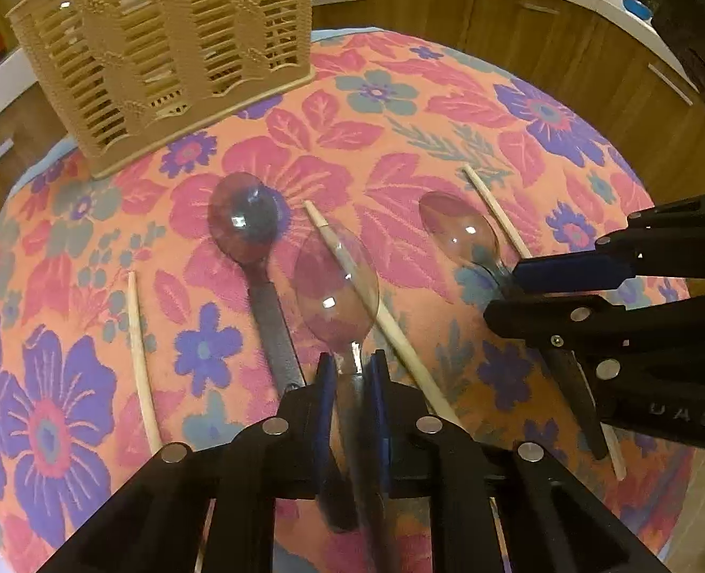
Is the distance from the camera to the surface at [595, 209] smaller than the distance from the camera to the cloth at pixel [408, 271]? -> Nope.
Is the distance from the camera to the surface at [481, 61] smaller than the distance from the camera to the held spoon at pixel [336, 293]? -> Nope.
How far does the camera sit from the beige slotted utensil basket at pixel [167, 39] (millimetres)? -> About 125 millimetres.
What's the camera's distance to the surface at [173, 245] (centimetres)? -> About 15.0 centimetres.
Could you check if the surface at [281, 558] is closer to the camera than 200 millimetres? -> Yep.
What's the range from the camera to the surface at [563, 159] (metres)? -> About 0.196 metres.
